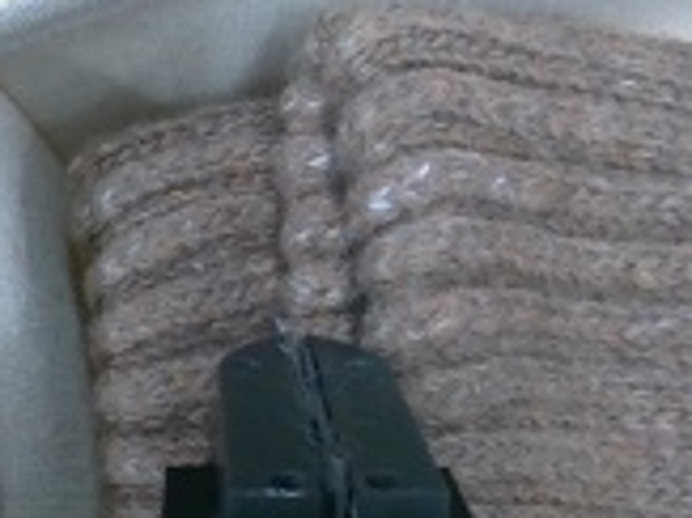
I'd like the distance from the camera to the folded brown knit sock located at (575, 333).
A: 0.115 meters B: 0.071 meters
A
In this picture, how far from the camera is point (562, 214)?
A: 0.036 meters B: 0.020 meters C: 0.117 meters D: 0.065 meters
C
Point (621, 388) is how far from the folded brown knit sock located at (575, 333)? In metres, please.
0.009 meters
